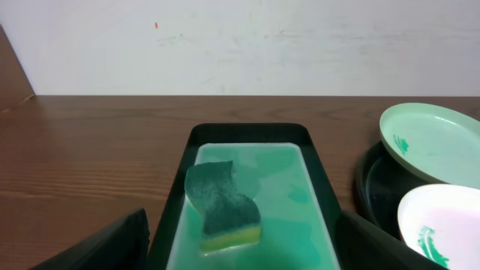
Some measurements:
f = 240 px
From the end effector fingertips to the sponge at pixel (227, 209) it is 17.8 centimeters.
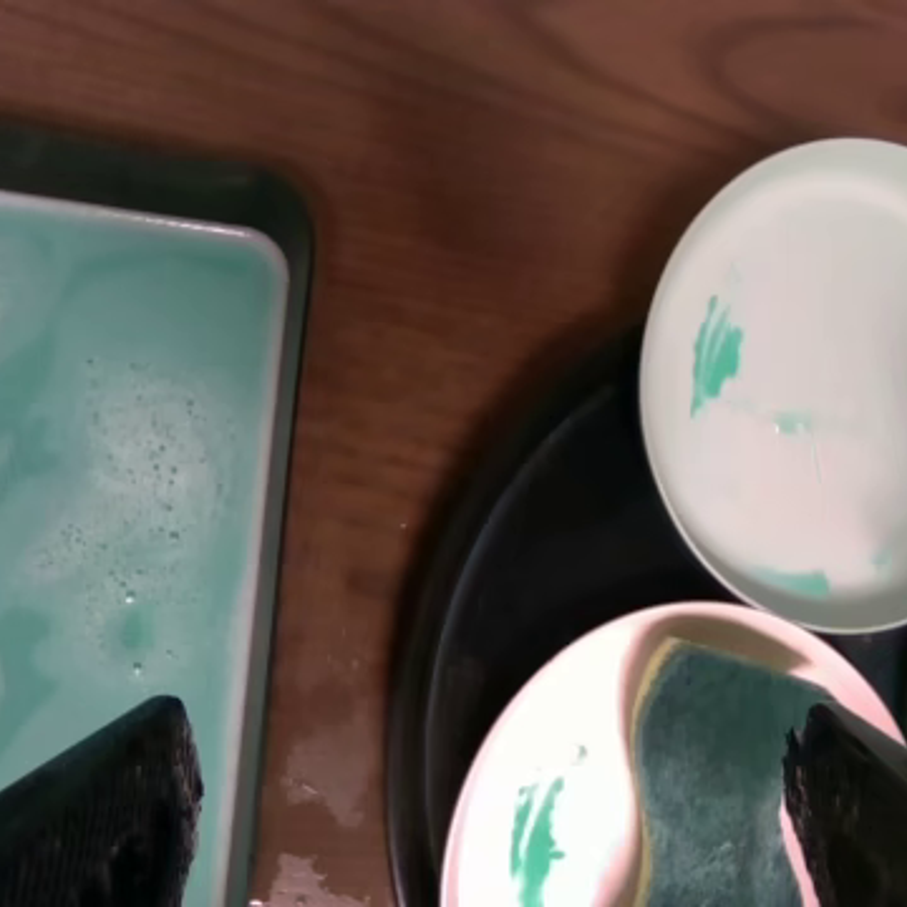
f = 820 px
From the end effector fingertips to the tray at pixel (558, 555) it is 20.8 centimeters.
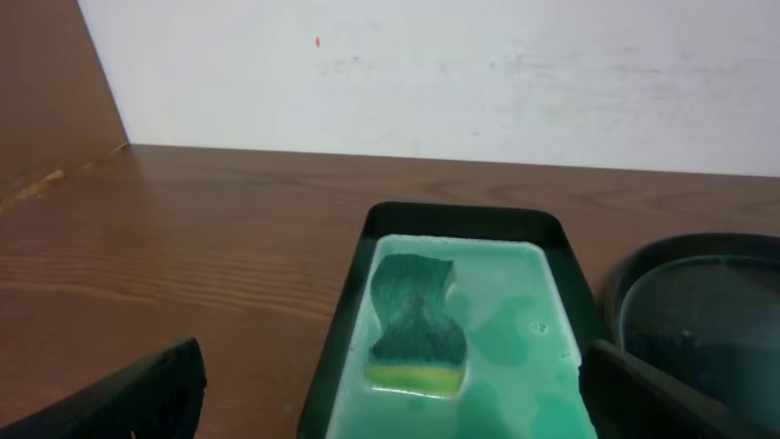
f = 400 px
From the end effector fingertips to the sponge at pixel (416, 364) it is 17.4 centimeters.
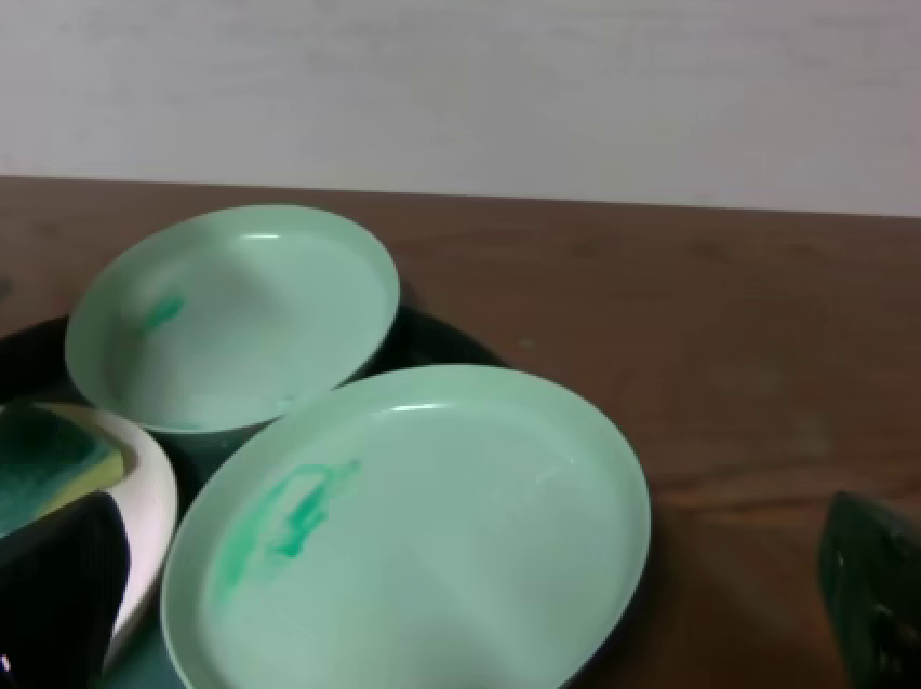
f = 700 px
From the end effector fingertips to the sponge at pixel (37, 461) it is 27.6 centimeters.
